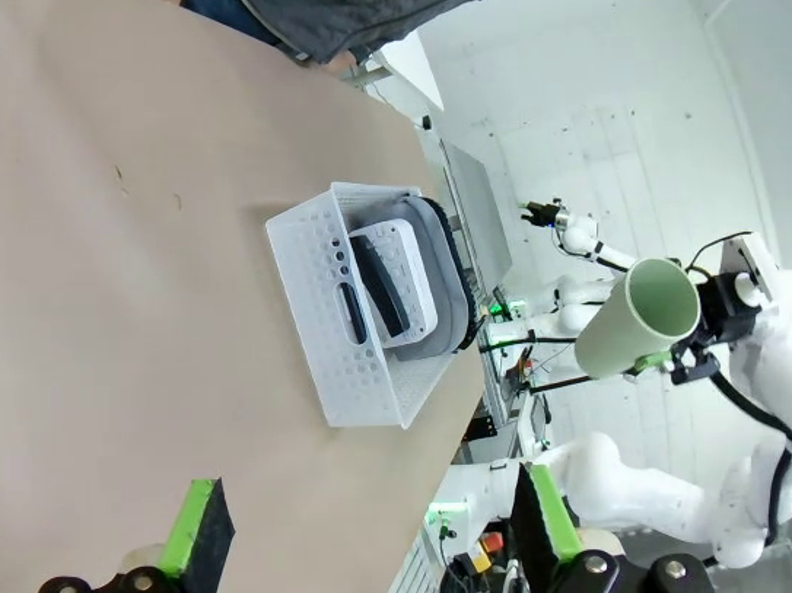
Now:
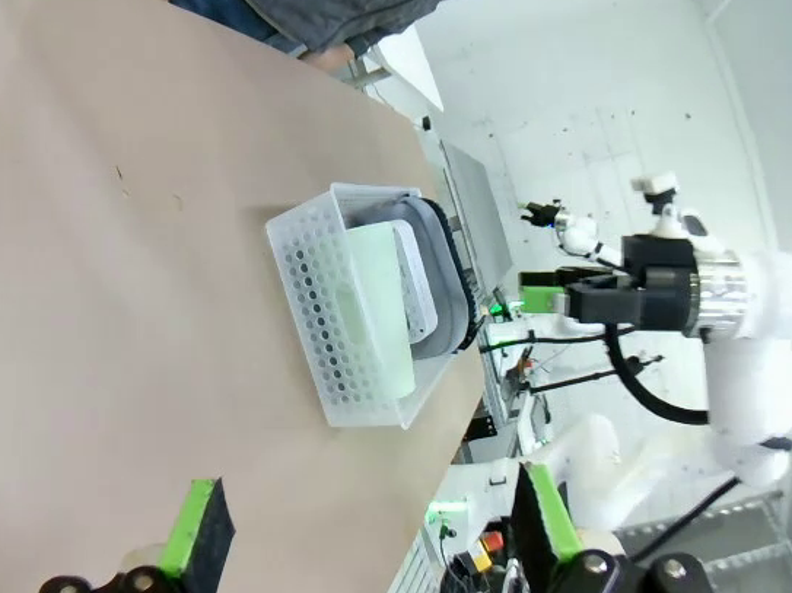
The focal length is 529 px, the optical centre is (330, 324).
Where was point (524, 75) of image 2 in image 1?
[524, 74]
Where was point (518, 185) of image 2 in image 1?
[518, 184]
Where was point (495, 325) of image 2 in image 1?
[494, 325]
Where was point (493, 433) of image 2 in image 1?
[493, 433]
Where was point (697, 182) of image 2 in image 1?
[698, 182]
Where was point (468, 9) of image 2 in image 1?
[470, 10]
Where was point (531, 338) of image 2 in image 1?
[531, 338]
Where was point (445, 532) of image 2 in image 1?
[445, 533]
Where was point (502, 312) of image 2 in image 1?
[502, 312]
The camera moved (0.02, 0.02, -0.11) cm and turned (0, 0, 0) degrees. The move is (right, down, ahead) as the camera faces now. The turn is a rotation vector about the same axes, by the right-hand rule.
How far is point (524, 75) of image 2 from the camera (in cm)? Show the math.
Match in image 1: (524, 74)
Lens distortion: too large to triangulate
Estimated depth ≈ 281.1 cm
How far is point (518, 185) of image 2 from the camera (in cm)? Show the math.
Match in image 1: (518, 184)
Lens distortion: too large to triangulate
Estimated depth ≈ 300.7 cm
